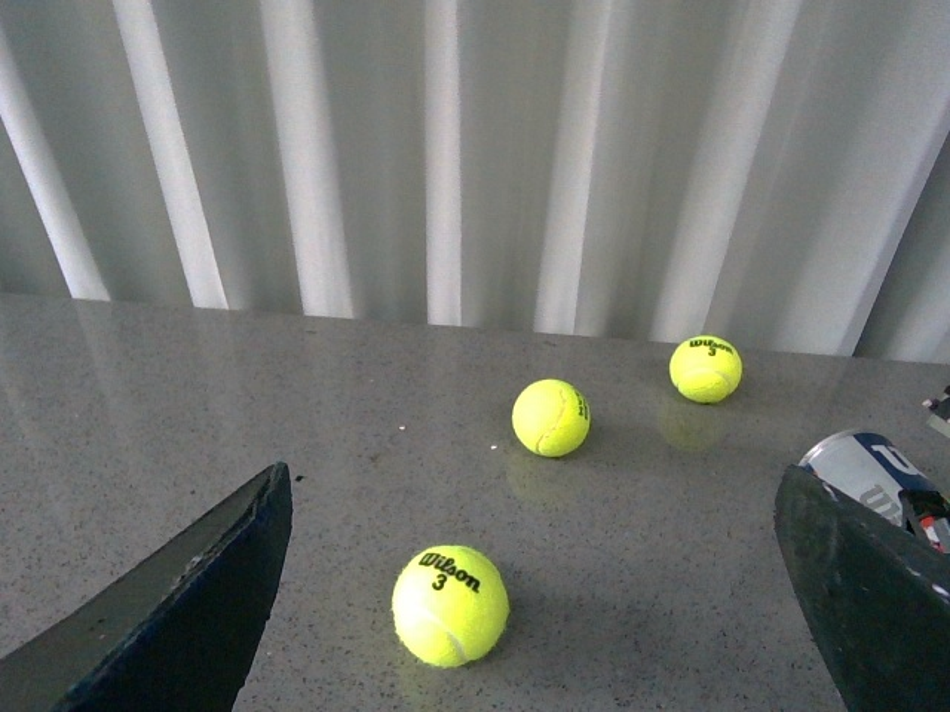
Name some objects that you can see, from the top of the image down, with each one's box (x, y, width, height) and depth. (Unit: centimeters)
- yellow tennis ball: [669, 335, 73, 68]; 56.8 cm
- yellow tennis ball: [512, 378, 79, 79]; 48.7 cm
- silver can: [799, 430, 151, 123]; 34.5 cm
- yellow tennis ball: [392, 546, 117, 122]; 32.0 cm

